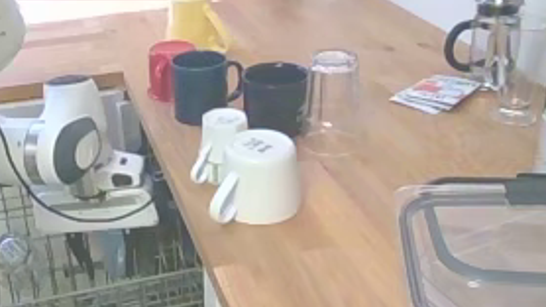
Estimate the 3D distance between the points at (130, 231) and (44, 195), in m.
0.15
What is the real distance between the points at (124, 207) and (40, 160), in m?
0.20
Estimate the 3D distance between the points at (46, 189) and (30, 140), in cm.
17.4
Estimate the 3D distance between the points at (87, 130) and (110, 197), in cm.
16.5
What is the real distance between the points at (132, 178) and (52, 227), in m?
0.17
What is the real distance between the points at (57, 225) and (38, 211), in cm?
3.8
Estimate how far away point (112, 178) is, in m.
1.15
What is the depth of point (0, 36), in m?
0.89
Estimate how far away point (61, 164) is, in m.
1.04
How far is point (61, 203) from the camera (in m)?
1.21
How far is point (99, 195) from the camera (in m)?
1.18
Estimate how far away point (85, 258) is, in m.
1.25
